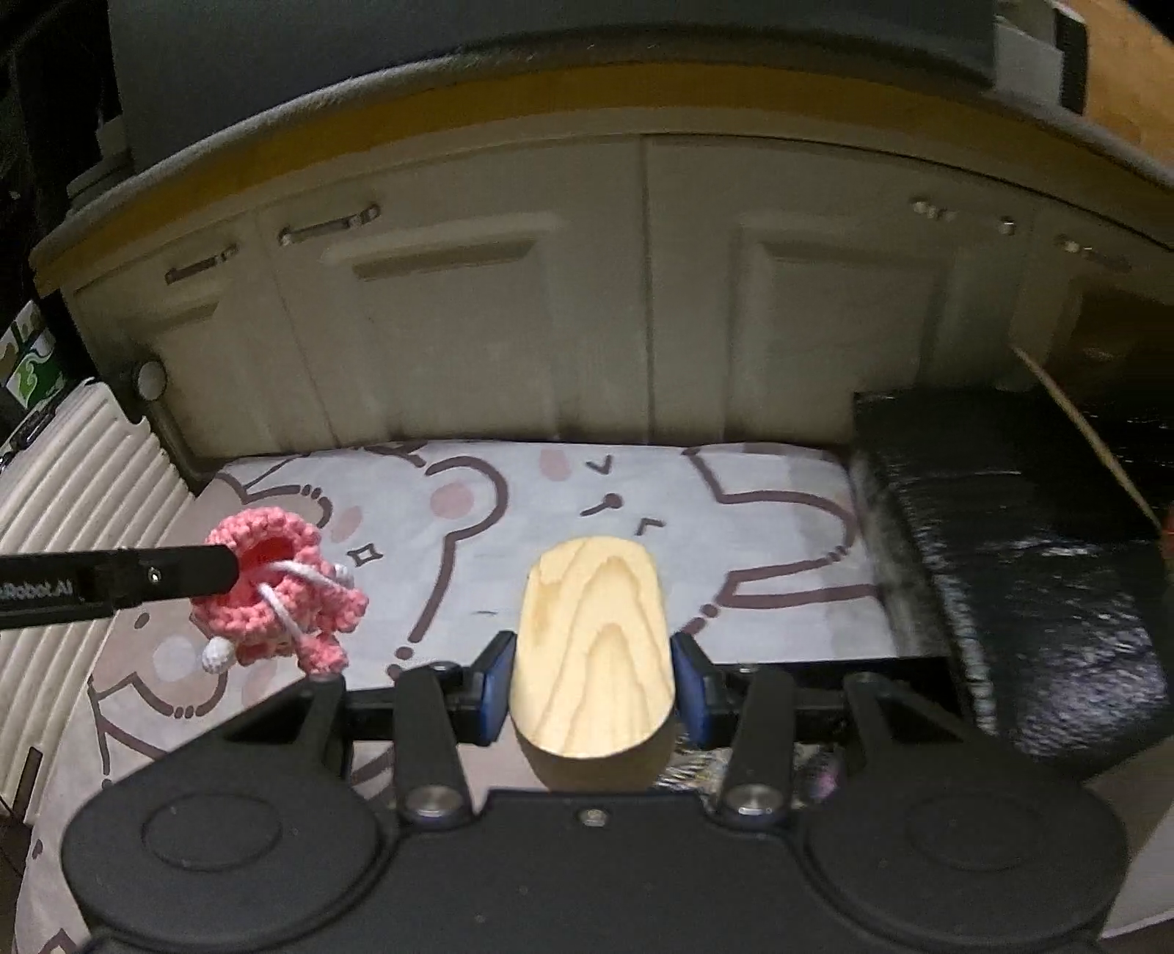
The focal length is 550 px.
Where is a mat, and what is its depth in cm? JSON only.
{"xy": [771, 529], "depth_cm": 44.3}
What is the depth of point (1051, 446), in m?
0.356
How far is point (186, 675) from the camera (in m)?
0.359
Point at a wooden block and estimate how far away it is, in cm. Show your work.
Position in the image: (593, 646)
Opposite edges: (515, 663), (670, 663)
Size in pixels = 670 − 515 = 155 px
Actual size ≈ 3.7 cm
Distance from the camera = focal length × actual size ÷ size in pixels = 550 × 3.7 ÷ 155 = 13.1 cm
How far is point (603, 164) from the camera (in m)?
0.351
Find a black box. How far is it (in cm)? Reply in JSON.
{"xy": [1028, 557], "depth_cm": 29.1}
